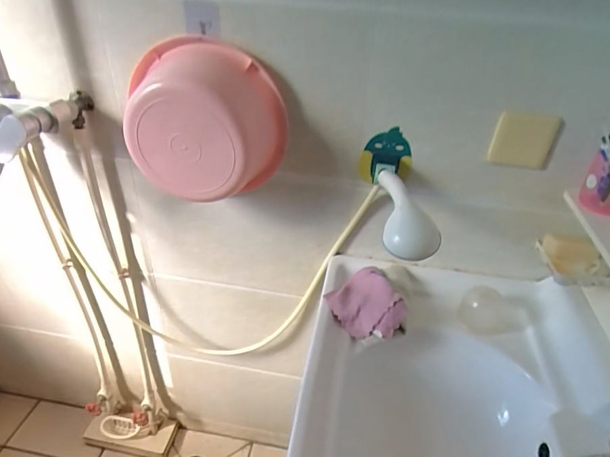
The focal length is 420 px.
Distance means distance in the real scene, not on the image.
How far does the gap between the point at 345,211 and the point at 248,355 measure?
55.6 centimetres

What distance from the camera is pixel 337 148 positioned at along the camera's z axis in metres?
0.854

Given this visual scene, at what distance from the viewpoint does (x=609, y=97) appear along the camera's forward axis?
64.2cm

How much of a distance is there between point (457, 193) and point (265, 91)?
399 millimetres

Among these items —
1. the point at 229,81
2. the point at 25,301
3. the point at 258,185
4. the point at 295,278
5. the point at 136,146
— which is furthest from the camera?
the point at 25,301

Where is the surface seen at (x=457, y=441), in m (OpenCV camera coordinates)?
(0.259, 0.361, 0.708)

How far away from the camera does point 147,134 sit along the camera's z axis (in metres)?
0.668

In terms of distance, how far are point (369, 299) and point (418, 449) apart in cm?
26.8

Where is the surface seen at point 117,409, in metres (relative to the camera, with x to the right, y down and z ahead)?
(-0.680, 0.655, 1.514)

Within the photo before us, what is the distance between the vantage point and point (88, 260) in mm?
963

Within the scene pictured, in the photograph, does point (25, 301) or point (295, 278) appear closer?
point (295, 278)

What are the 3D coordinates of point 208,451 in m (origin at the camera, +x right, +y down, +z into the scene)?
(-0.334, 0.776, 1.450)

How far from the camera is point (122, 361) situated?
1.316m

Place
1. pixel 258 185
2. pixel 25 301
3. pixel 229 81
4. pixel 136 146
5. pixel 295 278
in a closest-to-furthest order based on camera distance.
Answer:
pixel 229 81, pixel 136 146, pixel 258 185, pixel 295 278, pixel 25 301

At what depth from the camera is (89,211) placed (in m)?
0.913

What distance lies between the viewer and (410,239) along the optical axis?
0.560 meters

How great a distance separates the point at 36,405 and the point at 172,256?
3.432ft

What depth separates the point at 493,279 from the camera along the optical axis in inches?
34.85

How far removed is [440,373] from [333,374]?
202 mm

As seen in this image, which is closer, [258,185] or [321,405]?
[321,405]

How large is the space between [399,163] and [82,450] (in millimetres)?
1433

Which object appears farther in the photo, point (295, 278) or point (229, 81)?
point (295, 278)

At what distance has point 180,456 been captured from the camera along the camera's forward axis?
143.5cm
